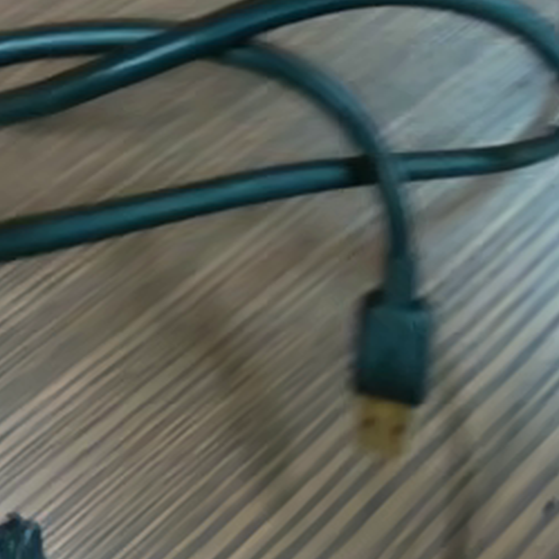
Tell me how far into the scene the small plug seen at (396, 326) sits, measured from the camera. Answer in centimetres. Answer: About 17.1 cm.
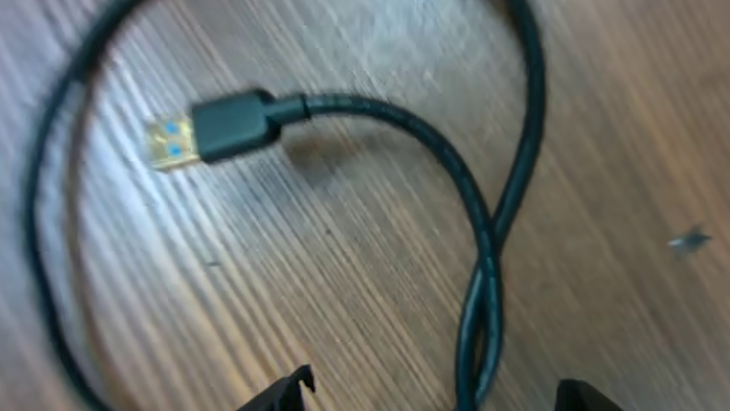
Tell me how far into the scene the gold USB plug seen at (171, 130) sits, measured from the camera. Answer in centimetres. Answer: About 11.1 cm.
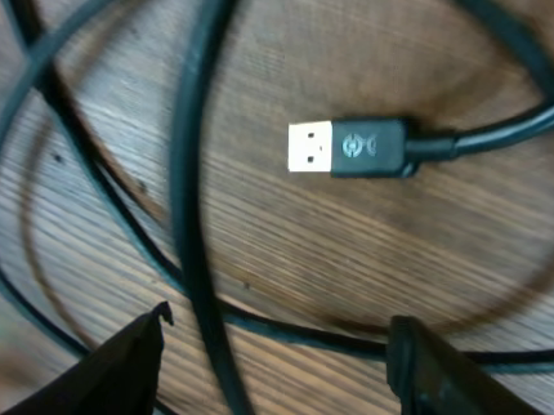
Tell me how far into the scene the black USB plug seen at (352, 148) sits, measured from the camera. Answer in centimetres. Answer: About 10.1 cm.
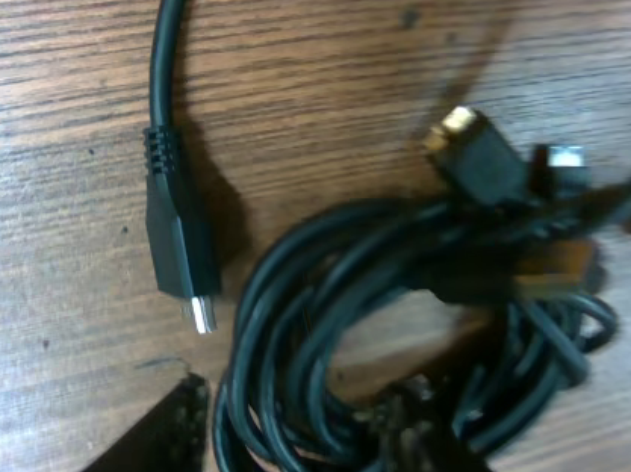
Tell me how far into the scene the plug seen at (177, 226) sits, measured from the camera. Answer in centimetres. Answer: About 12.1 cm.
